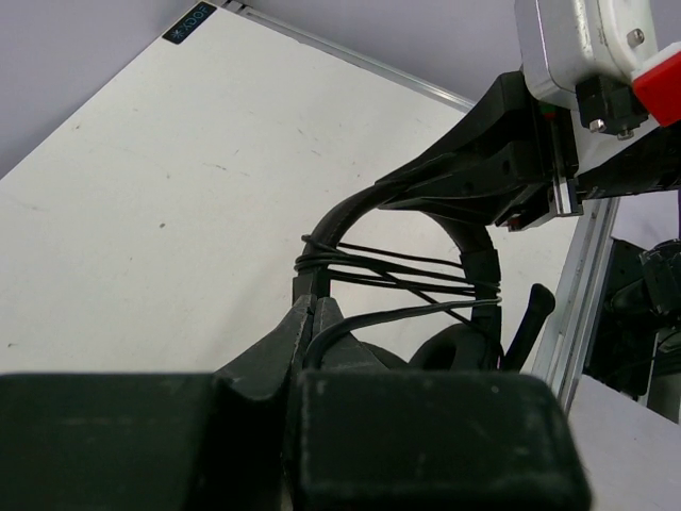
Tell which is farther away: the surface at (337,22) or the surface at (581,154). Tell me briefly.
The surface at (337,22), I'd say.
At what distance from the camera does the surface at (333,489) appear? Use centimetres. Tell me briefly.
It's about 2.8cm away.
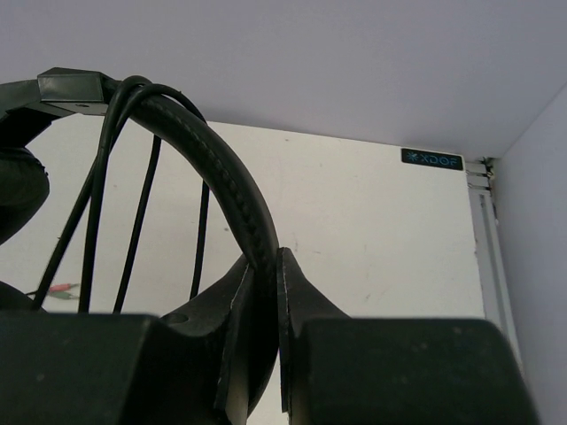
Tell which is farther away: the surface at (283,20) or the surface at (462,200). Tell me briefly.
The surface at (462,200), I'd say.
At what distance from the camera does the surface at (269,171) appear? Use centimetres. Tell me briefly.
It's about 60.1cm away.
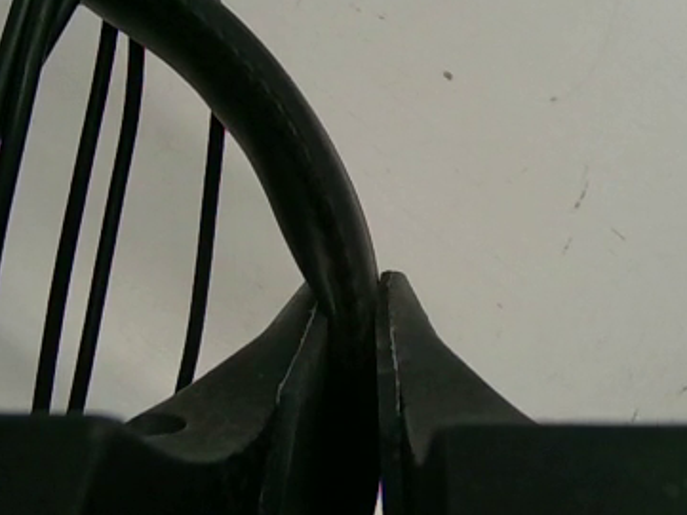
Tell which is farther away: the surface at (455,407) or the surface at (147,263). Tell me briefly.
The surface at (147,263), I'd say.
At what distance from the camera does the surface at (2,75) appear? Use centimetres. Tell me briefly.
It's about 11.6cm away.
